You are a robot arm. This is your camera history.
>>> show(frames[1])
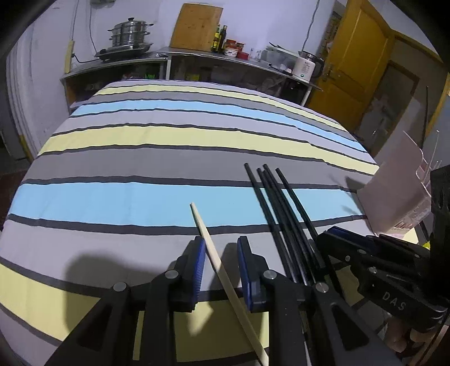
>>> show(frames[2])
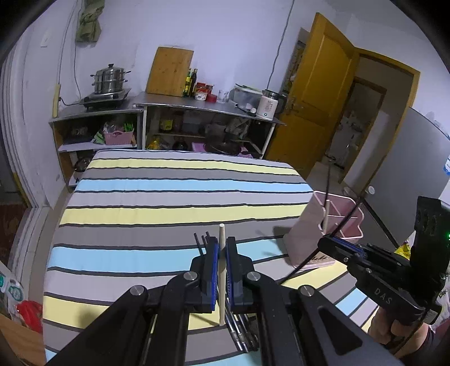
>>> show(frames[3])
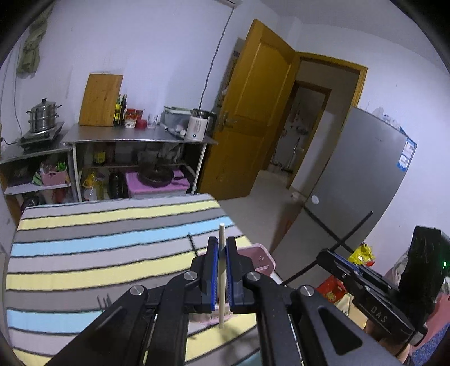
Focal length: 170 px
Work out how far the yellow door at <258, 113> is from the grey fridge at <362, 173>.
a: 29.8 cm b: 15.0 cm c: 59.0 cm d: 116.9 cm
d: 116.9 cm

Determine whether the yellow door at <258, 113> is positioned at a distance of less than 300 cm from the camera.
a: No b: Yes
b: Yes

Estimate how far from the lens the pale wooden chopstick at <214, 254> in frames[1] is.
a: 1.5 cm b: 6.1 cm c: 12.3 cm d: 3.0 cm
c: 12.3 cm

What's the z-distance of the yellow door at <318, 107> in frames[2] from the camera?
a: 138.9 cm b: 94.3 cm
a: 138.9 cm

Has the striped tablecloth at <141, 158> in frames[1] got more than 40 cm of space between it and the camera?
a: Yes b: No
b: No

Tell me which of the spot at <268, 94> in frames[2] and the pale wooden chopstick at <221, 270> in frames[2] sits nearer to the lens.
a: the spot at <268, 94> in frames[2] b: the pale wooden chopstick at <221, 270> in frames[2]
b: the pale wooden chopstick at <221, 270> in frames[2]

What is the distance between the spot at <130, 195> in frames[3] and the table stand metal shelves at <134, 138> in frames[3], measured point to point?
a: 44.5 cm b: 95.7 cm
a: 44.5 cm

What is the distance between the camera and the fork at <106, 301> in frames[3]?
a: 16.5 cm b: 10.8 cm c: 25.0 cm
c: 25.0 cm

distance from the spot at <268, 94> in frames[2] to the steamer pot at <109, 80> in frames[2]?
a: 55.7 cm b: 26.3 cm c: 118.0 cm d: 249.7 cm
c: 118.0 cm

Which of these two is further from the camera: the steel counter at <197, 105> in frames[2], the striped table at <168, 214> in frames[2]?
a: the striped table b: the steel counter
b: the steel counter

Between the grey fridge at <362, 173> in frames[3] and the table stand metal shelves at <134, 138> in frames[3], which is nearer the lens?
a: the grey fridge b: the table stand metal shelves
a: the grey fridge

